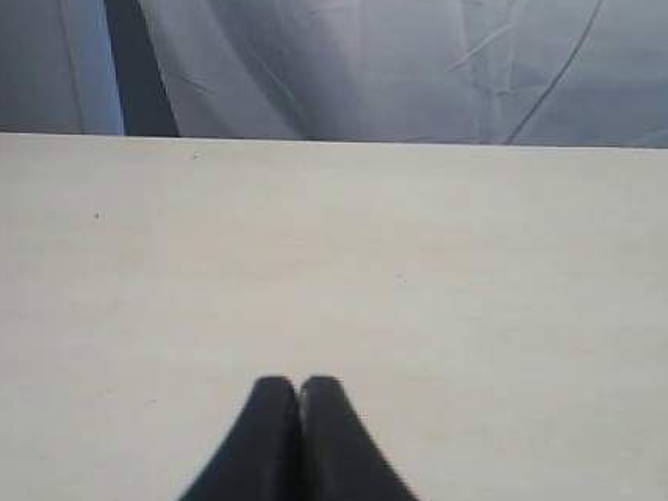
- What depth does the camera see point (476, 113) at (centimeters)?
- 76.6 centimeters.
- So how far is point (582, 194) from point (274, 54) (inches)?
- 13.3 inches.
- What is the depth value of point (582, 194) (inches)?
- 23.1 inches.
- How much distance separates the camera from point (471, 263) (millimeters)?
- 500 millimeters.
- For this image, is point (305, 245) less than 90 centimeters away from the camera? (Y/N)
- Y.
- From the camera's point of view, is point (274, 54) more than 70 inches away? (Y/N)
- N.
